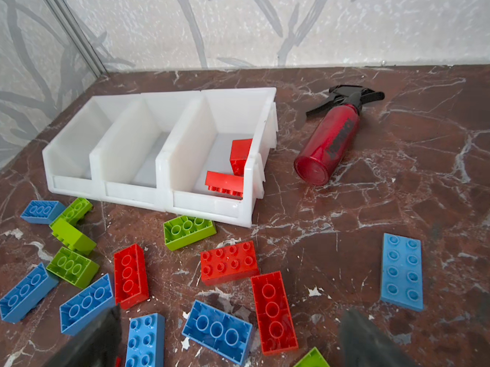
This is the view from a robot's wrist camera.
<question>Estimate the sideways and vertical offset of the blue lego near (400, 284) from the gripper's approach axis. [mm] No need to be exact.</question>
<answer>The in-plane displacement from the gripper axis to the blue lego near (400, 284) amounts to 166 mm to the right and 100 mm down.</answer>
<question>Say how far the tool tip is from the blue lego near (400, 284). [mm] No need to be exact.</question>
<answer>Close to 218 mm.</answer>
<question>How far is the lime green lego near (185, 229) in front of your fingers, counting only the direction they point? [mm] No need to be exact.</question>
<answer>Approx. 195 mm.</answer>
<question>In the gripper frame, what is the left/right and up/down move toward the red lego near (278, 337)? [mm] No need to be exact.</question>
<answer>Approximately 48 mm to the right and 131 mm down.</answer>
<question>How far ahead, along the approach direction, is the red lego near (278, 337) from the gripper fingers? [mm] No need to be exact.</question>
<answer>Roughly 75 mm.</answer>
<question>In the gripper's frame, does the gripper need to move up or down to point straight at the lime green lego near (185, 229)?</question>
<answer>In gripper coordinates, the vertical direction toward the lime green lego near (185, 229) is down.</answer>
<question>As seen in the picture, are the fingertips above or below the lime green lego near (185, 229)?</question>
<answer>In the picture, the fingertips are below the lime green lego near (185, 229).</answer>
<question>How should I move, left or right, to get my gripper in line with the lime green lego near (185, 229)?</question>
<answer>The answer is left.</answer>
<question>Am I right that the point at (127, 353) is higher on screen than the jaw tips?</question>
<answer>No.</answer>
